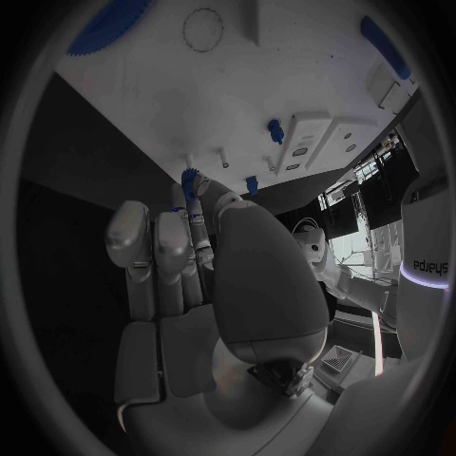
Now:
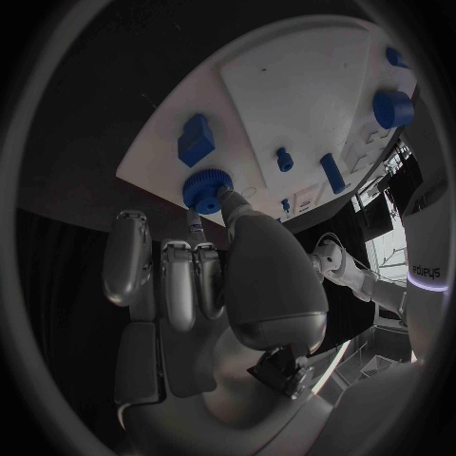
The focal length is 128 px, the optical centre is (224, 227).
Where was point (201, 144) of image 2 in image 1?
moved
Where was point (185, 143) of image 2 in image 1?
moved
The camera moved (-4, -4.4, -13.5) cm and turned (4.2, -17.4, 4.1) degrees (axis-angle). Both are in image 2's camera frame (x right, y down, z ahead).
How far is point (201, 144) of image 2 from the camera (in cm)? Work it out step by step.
In image 1: it moved, so can't triangulate
Depth by eye ~ 6.9 cm
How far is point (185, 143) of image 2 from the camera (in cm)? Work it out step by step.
In image 1: it moved, so can't triangulate
Depth by eye ~ 7.1 cm
